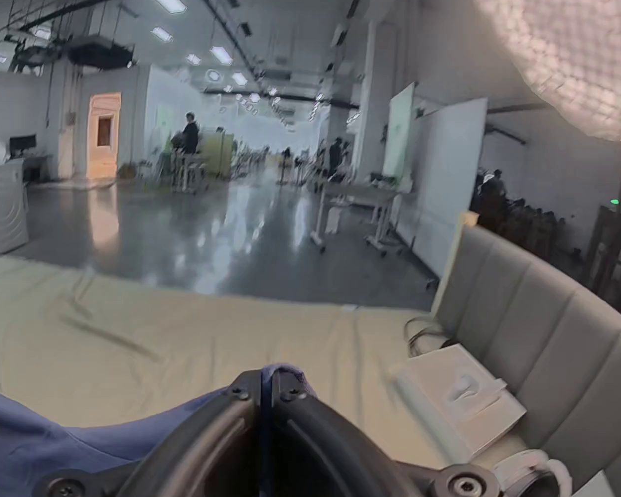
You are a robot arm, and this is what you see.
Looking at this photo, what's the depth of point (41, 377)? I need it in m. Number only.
0.37
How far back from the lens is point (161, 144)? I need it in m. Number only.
6.24
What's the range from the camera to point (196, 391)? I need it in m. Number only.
0.51
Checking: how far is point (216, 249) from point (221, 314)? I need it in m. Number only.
1.94
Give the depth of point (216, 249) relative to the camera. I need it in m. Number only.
2.62
